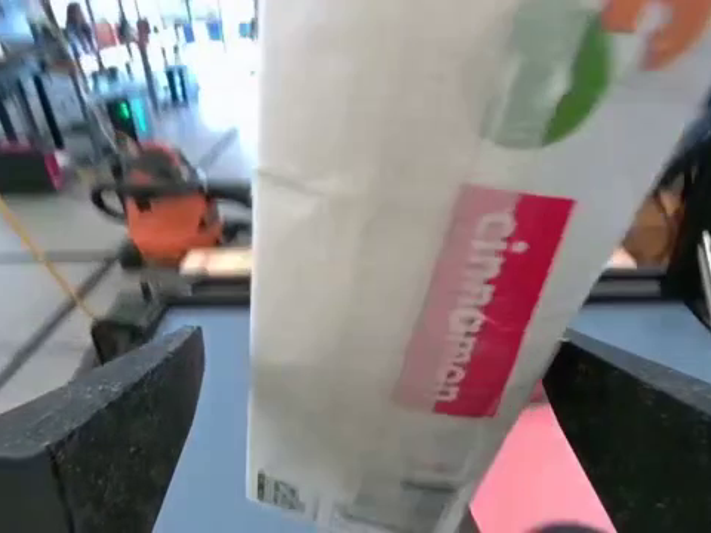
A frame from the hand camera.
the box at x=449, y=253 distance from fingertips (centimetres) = 4.1
